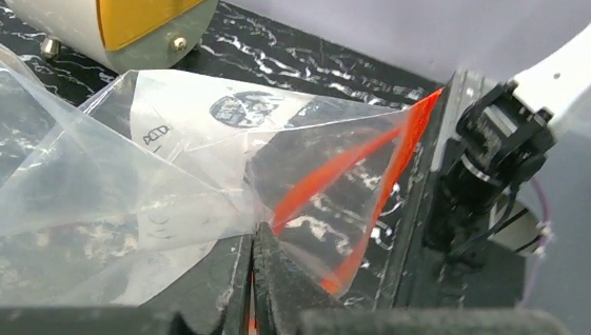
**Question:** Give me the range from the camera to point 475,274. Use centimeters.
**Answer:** 50.2 cm

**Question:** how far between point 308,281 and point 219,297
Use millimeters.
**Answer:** 19 mm

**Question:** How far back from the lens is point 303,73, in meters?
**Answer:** 0.690 m

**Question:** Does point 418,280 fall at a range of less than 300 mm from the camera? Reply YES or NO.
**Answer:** NO

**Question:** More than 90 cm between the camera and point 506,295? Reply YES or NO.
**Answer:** NO

